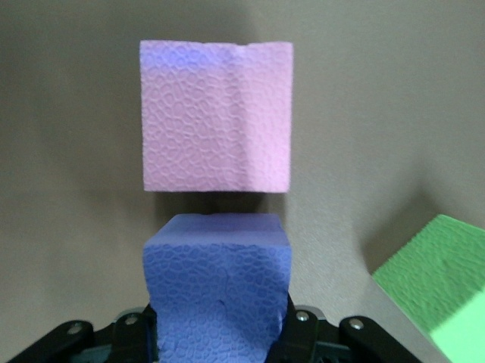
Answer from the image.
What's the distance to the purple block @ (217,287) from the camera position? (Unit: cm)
The camera is 11.2 cm from the purple block @ (217,287).
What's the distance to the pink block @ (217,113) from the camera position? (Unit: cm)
The camera is 11.7 cm from the pink block @ (217,113).
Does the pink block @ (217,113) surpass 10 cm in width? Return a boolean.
False
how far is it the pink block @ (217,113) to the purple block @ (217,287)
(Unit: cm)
About 6.8 cm apart.
